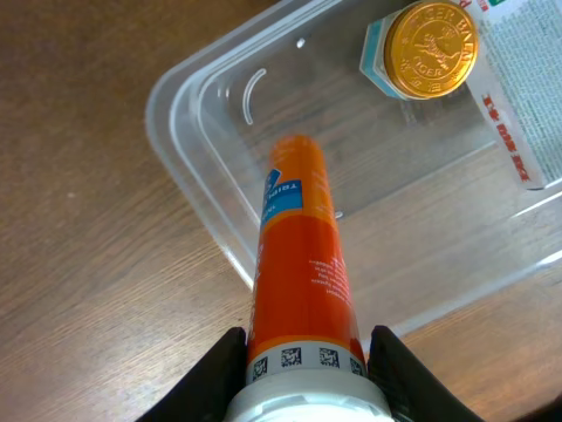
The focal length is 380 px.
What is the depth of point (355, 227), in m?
0.252
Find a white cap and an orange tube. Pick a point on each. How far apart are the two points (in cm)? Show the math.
White cap: pixel (302, 394), depth ≈ 6.8 cm
Orange tube: pixel (305, 328), depth ≈ 8.1 cm
Difference in the image plane ≈ 0.8 cm
Depth difference = 8.1 - 6.8 = 1.3 cm
Total distance = sqrt(difference in the image plane^2 + depth difference^2) = sqrt(0.8^2 + 1.3^2) = 1.5 cm
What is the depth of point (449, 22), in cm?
15.4
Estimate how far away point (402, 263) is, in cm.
26.7
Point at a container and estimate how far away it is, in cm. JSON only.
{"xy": [450, 233], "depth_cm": 26.1}
